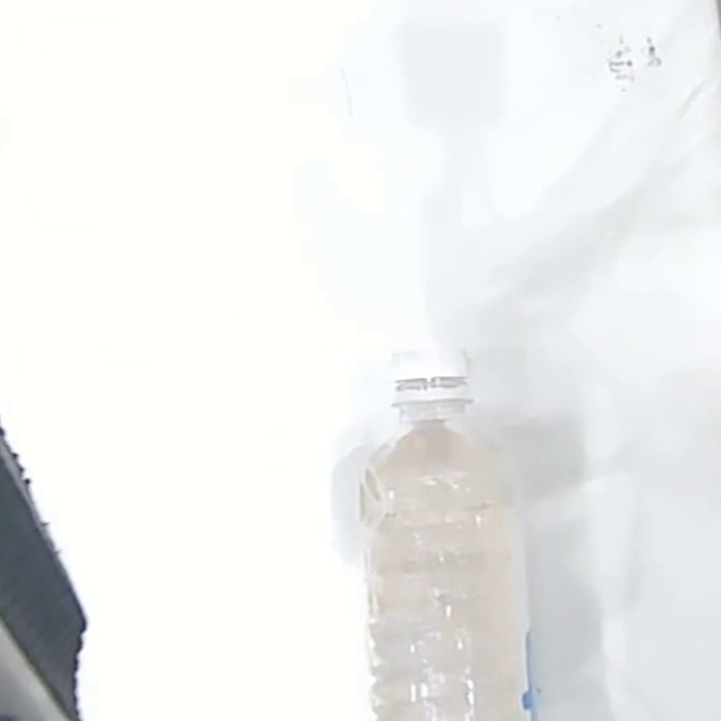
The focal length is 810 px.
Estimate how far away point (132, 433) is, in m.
0.341
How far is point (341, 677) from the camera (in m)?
0.342
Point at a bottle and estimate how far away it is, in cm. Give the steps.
Pixel: (449, 605)
Edge pixels: (365, 606), (526, 597)
Apparent size = sqrt((526 - 365)^2 + (606 - 597)^2) = 161 px
Physical size: about 5.9 cm
Distance from the camera = focal length * physical size / apparent size = 810 * 5.9 / 161 = 29.7 cm
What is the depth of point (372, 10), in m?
0.350
